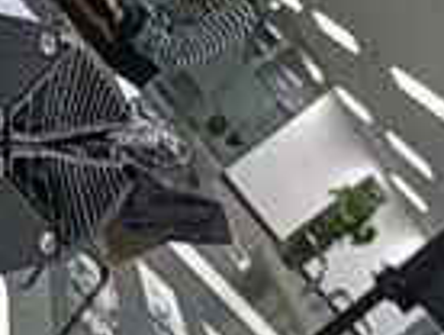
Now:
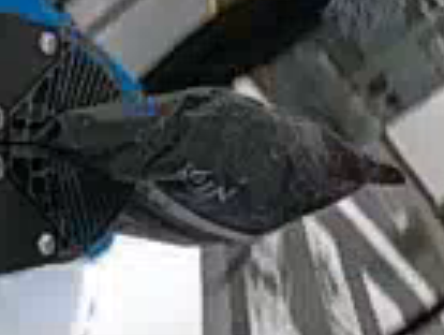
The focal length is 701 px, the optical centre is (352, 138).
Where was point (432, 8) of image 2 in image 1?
[271, 45]
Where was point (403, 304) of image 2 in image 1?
out of view
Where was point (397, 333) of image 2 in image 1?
out of view
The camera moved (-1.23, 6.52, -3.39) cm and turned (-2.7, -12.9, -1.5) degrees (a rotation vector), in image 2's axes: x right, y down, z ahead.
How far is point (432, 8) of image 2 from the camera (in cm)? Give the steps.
Match in image 1: (271, 45)
Lens distortion: small
Without the rotation = (271, 45) rotated by (2.7, 12.9, 1.5) degrees = (432, 11)
Shift in y = 11 − 8 = 3 px, too small to triangulate
Estimated depth ≈ 775.3 cm
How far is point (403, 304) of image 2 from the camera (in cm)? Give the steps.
Match in image 1: out of view, so can't triangulate
Estimated depth ≈ 543.7 cm
